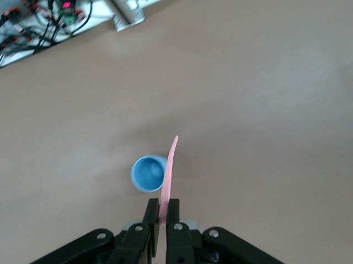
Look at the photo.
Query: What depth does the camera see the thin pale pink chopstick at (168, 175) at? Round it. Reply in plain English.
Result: The distance between the lens and the thin pale pink chopstick at (168, 175) is 8 inches.
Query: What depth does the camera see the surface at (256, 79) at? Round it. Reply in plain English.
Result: The distance between the lens and the surface at (256, 79) is 21 inches.
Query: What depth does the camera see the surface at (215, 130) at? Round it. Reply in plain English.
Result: The distance between the lens and the surface at (215, 130) is 21 inches.
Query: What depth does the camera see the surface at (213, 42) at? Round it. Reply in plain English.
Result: The distance between the lens and the surface at (213, 42) is 21 inches.
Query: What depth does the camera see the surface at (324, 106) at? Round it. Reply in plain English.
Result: The distance between the lens and the surface at (324, 106) is 20 inches.
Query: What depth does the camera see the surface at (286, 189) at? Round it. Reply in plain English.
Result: The distance between the lens and the surface at (286, 189) is 20 inches.
